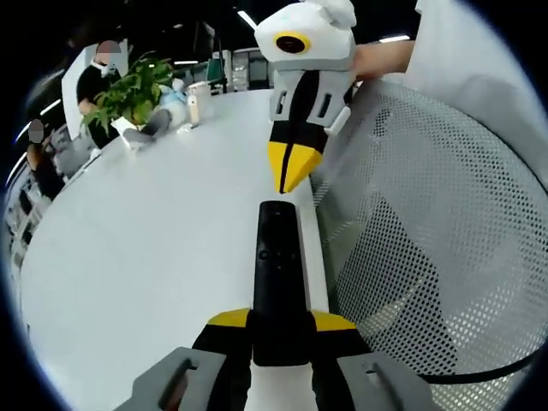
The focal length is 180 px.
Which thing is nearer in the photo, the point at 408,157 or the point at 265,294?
the point at 265,294

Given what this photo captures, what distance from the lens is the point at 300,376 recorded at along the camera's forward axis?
9.0 cm

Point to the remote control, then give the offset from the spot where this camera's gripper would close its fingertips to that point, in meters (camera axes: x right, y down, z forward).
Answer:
(277, 283), offset (-0.001, -0.007, -0.004)

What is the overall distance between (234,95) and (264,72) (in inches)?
213.05

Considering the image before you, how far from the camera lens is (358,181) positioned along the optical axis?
203mm

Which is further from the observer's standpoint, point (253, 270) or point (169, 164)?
point (169, 164)

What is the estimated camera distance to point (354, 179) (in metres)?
0.208

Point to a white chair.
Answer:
[428,240]

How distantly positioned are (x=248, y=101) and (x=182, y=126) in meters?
0.451

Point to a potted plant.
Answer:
[128,94]

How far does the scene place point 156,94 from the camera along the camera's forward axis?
371 mm

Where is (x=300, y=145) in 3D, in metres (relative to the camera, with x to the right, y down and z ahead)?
(0.015, -0.066, 0.150)

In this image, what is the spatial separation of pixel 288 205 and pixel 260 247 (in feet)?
0.199

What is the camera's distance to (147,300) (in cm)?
12.2

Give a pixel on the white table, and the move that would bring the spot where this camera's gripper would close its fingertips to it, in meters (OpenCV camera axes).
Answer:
[154, 256], offset (-0.136, -0.012, 0.032)

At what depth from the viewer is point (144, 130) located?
1.337 ft

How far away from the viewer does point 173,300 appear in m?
0.126

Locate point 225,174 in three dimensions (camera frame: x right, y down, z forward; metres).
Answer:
(-0.087, -0.070, 0.257)

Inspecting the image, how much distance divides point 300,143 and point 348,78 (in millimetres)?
79

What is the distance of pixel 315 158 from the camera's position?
0.150 meters

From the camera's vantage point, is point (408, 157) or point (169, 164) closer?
point (408, 157)
